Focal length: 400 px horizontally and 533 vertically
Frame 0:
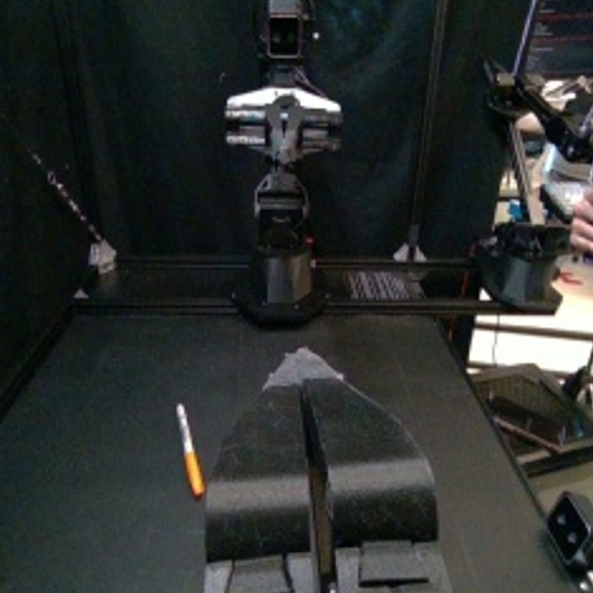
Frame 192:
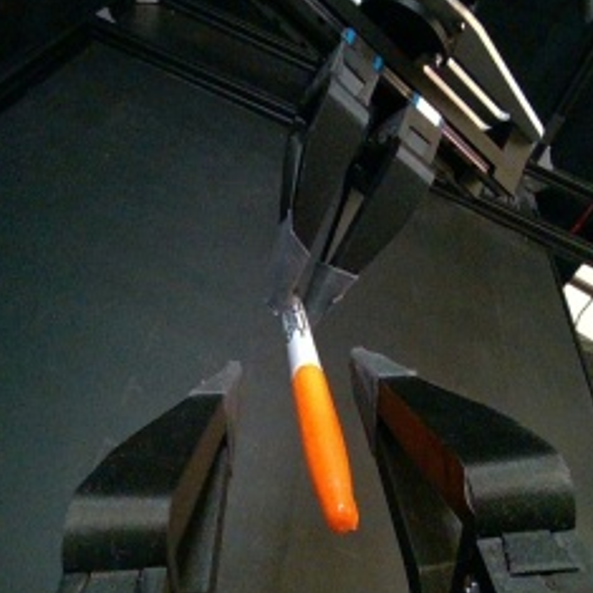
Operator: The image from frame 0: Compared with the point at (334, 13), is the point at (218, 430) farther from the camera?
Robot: nope
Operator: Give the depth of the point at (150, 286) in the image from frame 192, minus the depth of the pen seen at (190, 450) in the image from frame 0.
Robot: -16 cm
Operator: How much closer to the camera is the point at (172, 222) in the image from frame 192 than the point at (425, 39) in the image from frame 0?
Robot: 42 cm
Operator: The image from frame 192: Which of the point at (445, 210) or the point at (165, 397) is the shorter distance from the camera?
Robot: the point at (165, 397)
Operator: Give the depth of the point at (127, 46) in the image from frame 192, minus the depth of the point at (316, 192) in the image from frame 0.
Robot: -36 cm
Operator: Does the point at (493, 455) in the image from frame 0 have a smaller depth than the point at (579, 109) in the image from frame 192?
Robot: yep
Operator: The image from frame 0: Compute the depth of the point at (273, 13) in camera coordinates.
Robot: 60 cm
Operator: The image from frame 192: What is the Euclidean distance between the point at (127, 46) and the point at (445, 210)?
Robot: 52 cm
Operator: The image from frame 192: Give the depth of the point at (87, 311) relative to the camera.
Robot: 34 cm
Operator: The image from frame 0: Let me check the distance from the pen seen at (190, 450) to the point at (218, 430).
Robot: 5 cm
